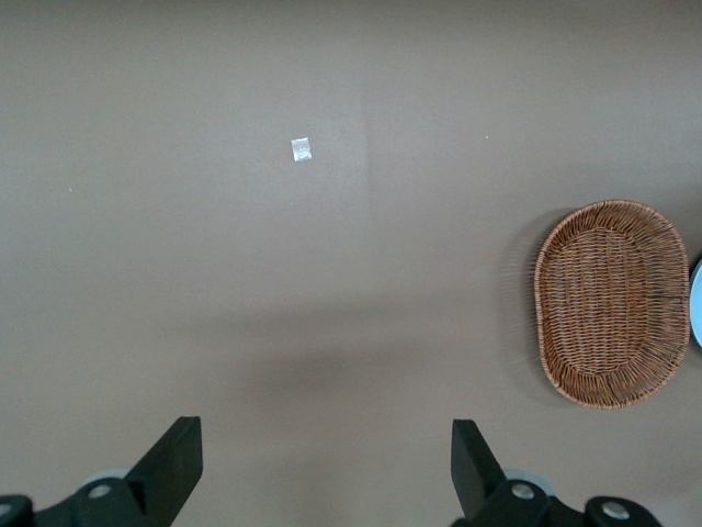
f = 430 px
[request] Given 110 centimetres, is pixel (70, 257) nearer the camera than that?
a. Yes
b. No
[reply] a
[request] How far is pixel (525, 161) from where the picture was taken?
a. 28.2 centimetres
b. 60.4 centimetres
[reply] b
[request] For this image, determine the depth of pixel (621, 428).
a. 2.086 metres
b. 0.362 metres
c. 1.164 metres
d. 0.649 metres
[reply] d
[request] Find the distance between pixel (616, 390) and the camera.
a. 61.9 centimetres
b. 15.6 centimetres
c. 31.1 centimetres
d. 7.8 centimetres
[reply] a
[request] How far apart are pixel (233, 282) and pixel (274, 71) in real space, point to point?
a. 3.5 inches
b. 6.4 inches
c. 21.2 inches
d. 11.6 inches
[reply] d
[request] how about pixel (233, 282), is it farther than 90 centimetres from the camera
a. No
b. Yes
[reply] a
